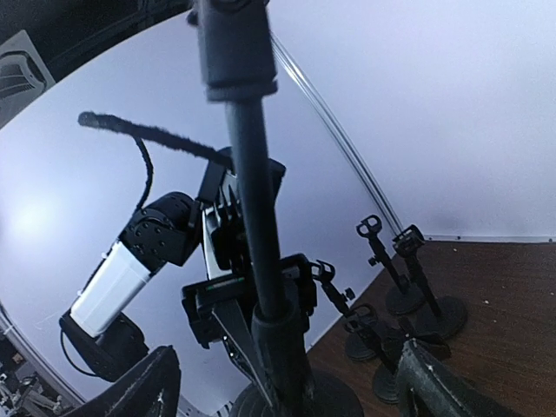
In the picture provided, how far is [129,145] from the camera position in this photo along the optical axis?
0.614m

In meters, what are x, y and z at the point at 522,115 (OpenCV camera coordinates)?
(0.439, -0.167, 0.395)

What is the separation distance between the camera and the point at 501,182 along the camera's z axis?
51.6 cm

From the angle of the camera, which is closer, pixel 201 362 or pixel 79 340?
pixel 79 340

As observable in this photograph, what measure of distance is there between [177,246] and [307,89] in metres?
0.674

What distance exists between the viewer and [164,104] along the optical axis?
2.123 feet

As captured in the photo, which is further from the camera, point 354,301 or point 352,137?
point 352,137

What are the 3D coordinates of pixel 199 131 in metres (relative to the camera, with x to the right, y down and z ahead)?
(-0.200, -0.181, 0.681)

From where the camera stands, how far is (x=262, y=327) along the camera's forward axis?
0.116 meters

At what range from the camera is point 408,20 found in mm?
459

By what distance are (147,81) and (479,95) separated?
0.737 metres

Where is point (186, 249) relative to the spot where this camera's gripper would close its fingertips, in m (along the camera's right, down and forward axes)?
(-0.093, -0.013, 0.177)

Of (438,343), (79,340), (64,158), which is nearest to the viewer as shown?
(438,343)

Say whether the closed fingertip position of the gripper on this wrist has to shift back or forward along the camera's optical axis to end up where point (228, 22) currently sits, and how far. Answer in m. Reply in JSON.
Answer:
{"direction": "back", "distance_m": 0.029}

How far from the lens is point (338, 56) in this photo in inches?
26.00

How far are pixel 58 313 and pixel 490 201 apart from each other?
104.1 cm

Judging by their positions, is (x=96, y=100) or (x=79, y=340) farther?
(x=96, y=100)

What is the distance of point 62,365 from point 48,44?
2.576 metres

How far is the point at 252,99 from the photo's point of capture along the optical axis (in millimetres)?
75

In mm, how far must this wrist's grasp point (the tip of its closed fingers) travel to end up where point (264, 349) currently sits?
33

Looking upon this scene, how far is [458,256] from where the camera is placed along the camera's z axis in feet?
2.072

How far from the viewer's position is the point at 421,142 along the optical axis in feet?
2.100

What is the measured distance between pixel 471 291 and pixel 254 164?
0.624 metres

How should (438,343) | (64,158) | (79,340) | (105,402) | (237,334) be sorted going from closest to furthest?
(105,402)
(237,334)
(438,343)
(79,340)
(64,158)

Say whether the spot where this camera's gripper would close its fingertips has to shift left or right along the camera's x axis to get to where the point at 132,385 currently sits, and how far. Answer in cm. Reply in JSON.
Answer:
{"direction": "left", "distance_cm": 4.3}

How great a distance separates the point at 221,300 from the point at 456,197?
0.669m

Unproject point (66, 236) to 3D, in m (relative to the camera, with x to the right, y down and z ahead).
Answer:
(-0.491, 0.069, 0.545)
